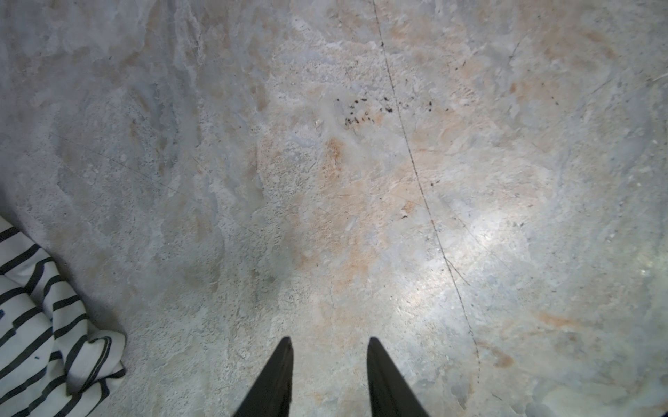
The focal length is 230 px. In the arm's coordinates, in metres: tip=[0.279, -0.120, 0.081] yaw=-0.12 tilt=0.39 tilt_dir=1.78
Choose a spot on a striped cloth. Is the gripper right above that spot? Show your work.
Striped cloth: pixel (61, 368)
Going straight down, the gripper lands at: (342, 274)
Error right in the picture ≈ -0.207 m
Error up in the picture ≈ -0.063 m
Picture right, in the arm's axes = (cos(yaw), sin(yaw)) = (cos(-0.12), sin(-0.12)) = (0.993, -0.120)
Picture up, in the arm's axes = (-sin(yaw), cos(yaw)) = (0.120, 0.993)
Move = error right × picture right + error up × picture up = -0.207 × (0.993, -0.120) + (-0.063) × (0.120, 0.993) = (-0.213, -0.038) m
Target = tip + move = (0.279, -0.120) + (-0.213, -0.038) = (0.066, -0.158) m
Distance to move = √((-0.213)² + (-0.038)²) = 0.216 m
Lined up (within 0.02 m)? 0.216 ≥ 0.02, so no
